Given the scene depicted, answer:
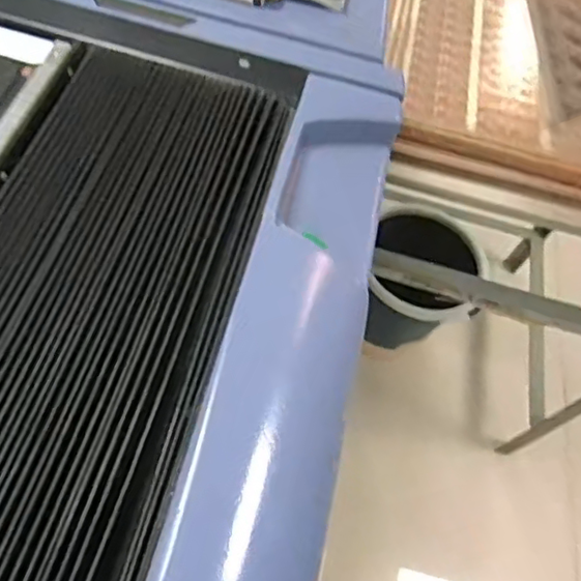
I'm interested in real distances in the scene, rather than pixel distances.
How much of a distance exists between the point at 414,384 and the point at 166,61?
3.458 feet

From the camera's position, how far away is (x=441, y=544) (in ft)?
4.45

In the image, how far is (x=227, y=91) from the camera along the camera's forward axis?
17.82 inches

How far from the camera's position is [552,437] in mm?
1380

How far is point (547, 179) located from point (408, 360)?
68.7 cm

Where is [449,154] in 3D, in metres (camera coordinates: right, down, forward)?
(0.178, -0.158, 0.745)

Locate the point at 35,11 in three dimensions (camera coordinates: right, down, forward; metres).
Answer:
(-0.202, -0.222, 0.458)

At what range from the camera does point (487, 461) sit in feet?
4.47

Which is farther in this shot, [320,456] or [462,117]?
[462,117]

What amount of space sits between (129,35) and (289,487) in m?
0.35

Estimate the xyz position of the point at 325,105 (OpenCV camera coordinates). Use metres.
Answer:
(0.024, -0.138, 0.462)

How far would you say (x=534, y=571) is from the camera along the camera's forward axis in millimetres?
1342

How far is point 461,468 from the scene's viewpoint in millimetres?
1367

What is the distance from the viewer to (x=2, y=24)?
446 mm

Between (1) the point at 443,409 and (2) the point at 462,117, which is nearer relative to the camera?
(2) the point at 462,117

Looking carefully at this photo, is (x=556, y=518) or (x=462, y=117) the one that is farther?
(x=556, y=518)

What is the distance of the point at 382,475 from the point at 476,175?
78.8 cm

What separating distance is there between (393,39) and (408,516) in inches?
37.76

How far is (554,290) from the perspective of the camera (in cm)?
159.2

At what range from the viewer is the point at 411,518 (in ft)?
4.43

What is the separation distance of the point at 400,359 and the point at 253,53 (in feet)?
3.20

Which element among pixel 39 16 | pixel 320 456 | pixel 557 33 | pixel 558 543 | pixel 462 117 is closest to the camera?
pixel 320 456

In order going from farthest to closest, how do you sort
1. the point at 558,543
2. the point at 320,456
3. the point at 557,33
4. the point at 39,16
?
1. the point at 558,543
2. the point at 557,33
3. the point at 39,16
4. the point at 320,456
